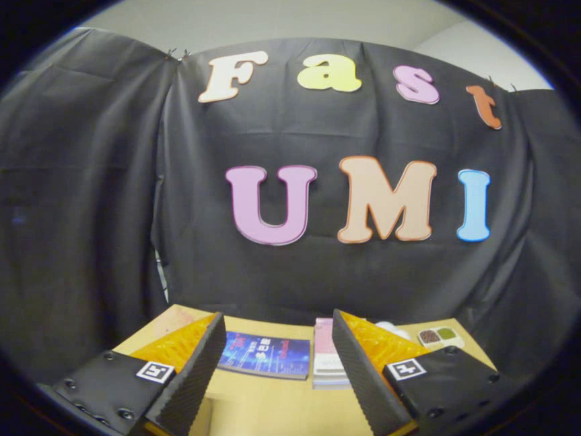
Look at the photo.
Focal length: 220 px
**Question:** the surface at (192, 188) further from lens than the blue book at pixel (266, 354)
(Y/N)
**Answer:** Y

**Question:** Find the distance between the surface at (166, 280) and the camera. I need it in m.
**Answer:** 0.808 m

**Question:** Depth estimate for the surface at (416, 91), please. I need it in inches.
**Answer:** 24.7 in

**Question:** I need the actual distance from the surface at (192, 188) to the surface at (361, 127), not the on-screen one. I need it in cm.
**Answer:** 65.7 cm

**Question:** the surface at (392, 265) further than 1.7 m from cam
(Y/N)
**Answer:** N

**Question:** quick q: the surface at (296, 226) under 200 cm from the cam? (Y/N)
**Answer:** Y

